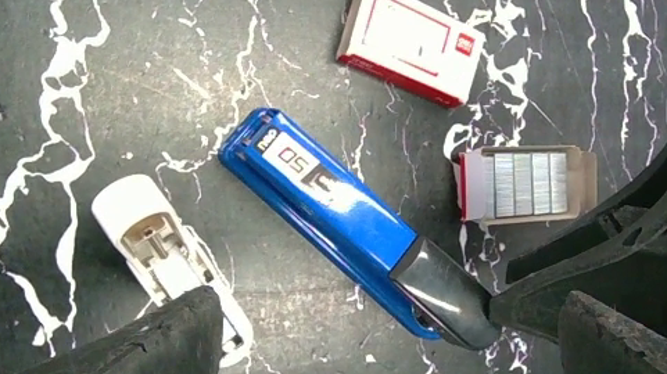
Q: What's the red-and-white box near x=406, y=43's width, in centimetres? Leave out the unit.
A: 4.0
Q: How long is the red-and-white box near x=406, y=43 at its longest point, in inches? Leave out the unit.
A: 2.8
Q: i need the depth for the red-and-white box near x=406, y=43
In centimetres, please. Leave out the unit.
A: 28.8
